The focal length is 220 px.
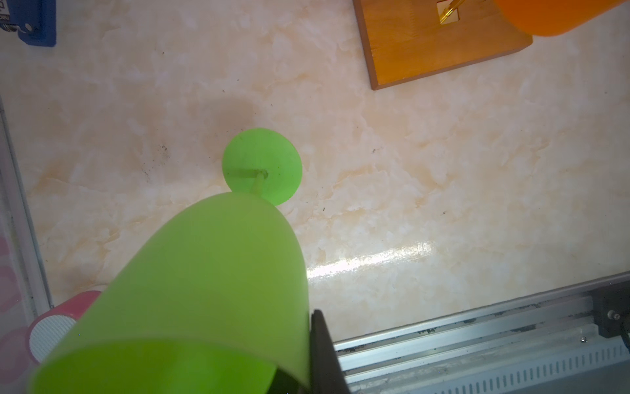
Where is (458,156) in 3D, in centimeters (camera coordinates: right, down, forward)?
(20.9, -5.3, 30.5)

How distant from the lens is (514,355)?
33.0 cm

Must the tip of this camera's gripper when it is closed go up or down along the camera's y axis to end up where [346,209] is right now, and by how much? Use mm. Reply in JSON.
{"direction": "up", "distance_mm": 34}

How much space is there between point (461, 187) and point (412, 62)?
0.172m

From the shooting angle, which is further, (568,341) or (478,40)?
(568,341)

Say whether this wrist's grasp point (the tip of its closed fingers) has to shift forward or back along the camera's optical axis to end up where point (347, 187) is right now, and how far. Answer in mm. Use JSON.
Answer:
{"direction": "forward", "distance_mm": 200}

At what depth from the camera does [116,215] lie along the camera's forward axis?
27.5cm

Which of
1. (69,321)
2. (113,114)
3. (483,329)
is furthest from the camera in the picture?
(483,329)

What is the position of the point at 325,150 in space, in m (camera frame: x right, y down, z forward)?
(0.022, -0.057, 0.290)

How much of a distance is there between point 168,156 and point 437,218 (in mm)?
365

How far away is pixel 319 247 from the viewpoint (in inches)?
11.72

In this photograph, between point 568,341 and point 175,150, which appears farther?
point 568,341

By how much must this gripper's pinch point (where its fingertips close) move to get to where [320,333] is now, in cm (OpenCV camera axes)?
(0.4, -0.5, -1.7)

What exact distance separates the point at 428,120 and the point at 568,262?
0.299 metres

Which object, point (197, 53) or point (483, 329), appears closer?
point (197, 53)

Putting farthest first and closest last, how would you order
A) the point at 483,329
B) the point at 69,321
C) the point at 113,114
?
1. the point at 483,329
2. the point at 113,114
3. the point at 69,321

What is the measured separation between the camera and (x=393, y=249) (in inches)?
12.08

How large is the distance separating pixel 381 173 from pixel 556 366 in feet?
1.290

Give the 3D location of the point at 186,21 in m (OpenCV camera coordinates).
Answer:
(-0.147, -0.199, 0.267)

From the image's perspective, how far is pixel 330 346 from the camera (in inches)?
2.85

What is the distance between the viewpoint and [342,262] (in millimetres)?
302

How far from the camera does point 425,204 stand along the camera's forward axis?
12.06 inches

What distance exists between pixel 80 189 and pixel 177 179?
0.115 meters

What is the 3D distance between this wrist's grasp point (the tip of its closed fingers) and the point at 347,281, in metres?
0.224

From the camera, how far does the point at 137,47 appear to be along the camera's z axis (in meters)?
0.264

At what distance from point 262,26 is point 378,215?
272 mm

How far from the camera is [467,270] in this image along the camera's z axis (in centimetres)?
31.8
